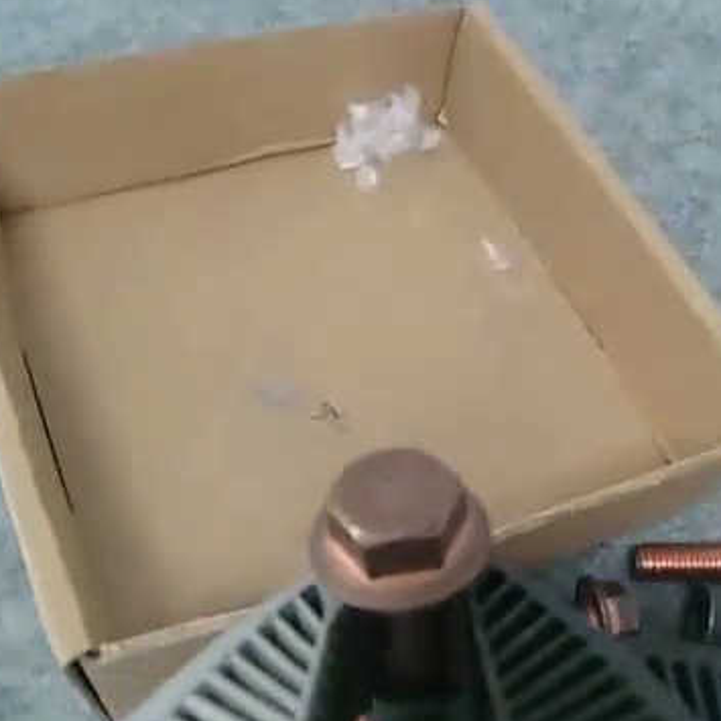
If I push the cardboard box located at x=198, y=321 from its left side, will it move toward the centre or away from the centre of the photo?
toward the centre
Turn this picture through a half turn: is the cardboard box located at x=198, y=321 then on the left or right of it?
right
